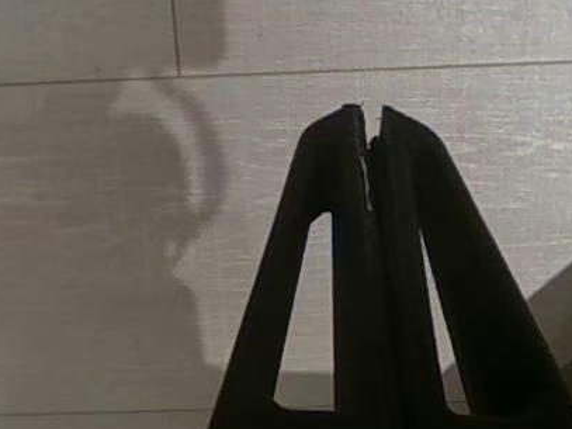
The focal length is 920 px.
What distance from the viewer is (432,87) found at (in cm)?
45.8

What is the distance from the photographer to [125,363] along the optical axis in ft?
1.723

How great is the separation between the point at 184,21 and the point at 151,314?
0.165 meters

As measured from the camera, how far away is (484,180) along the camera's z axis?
1.563 ft

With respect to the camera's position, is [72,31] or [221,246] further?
[221,246]

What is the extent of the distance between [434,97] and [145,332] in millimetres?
206

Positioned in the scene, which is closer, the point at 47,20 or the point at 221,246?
the point at 47,20

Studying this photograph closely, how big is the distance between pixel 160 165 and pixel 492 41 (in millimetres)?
179

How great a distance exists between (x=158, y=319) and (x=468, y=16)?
0.768 feet

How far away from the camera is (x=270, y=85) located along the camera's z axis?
45.9cm

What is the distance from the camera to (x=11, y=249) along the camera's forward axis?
0.499 m

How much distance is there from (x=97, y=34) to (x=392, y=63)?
147 mm

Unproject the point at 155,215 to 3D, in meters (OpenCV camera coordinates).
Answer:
(-0.070, 0.000, 0.489)

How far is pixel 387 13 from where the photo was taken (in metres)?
0.444

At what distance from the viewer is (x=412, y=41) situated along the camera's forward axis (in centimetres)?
44.9

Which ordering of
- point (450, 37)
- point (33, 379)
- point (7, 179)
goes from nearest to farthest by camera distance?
point (450, 37), point (7, 179), point (33, 379)

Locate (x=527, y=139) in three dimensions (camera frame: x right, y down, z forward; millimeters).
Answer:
(124, -39, 468)

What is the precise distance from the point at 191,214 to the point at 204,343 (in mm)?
79

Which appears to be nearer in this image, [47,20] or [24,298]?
[47,20]

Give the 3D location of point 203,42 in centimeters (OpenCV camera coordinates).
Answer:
(-4.1, -8.6, 45.1)

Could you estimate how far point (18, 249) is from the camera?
0.498m

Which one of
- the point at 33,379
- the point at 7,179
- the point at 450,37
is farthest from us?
the point at 33,379

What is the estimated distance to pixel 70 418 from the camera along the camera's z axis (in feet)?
1.775
